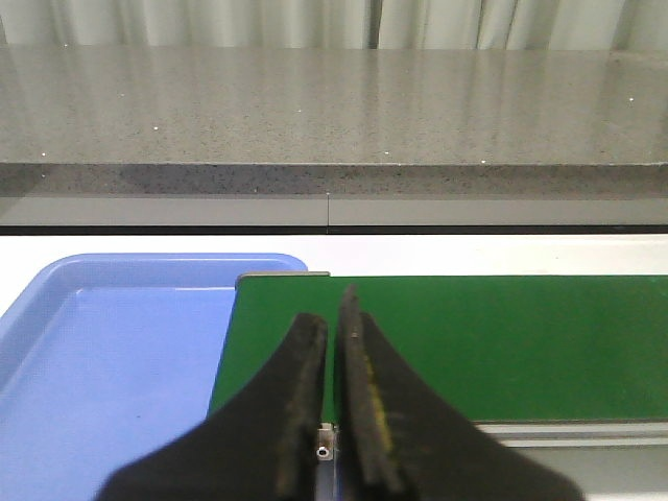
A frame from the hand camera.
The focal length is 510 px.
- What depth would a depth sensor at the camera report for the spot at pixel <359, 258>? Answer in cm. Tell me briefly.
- Looks like 58.4 cm.
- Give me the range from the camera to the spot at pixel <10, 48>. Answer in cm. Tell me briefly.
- It's about 106.3 cm away.
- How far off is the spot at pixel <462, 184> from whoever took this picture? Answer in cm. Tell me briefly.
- 59.3 cm from the camera.
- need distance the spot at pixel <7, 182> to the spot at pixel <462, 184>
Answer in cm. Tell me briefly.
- Approximately 51.6 cm.
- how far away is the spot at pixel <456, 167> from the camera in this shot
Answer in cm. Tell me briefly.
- I'd estimate 58.2 cm.
